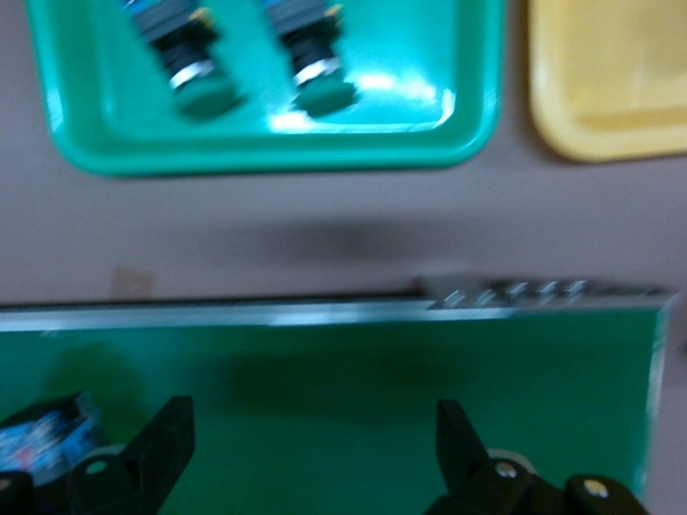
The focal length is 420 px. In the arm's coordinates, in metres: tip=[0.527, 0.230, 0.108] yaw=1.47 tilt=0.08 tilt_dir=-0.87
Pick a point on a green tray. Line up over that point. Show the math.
Green tray: at (421, 59)
Going straight down, the gripper lands at: (328, 365)
Gap right in the image ≈ 0.051 m
Gap up in the image ≈ 0.159 m
Image right, in the arm's axes = (cos(yaw), sin(yaw)) = (cos(1.47), sin(1.47)) = (0.101, 0.995)
Image up, in the arm's axes = (-sin(yaw), cos(yaw)) = (-0.995, 0.101)
Move = gap right × image right + gap up × image up = 0.051 × (0.101, 0.995) + 0.159 × (-0.995, 0.101) = (-0.153, 0.067) m
Target = tip + move = (0.527, 0.230) + (-0.153, 0.067) = (0.374, 0.297) m
Distance to move = √((-0.153)² + 0.067²) = 0.167 m
Lined up before the move (within 0.02 m)? 0.167 ≥ 0.02, so no
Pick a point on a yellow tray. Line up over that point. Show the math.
Yellow tray: at (607, 58)
Going straight down, the gripper lands at: (328, 365)
Gap right in the image ≈ 0.156 m
Gap up in the image ≈ 0.157 m
Image right, in the arm's axes = (cos(yaw), sin(yaw)) = (cos(1.47), sin(1.47)) = (0.101, 0.995)
Image up, in the arm's axes = (-sin(yaw), cos(yaw)) = (-0.995, 0.101)
Move = gap right × image right + gap up × image up = 0.156 × (0.101, 0.995) + 0.157 × (-0.995, 0.101) = (-0.140, 0.171) m
Target = tip + move = (0.527, 0.230) + (-0.140, 0.171) = (0.387, 0.401) m
Distance to move = √((-0.140)² + 0.171²) = 0.221 m
Lined up before the move (within 0.02 m)? 0.221 ≥ 0.02, so no
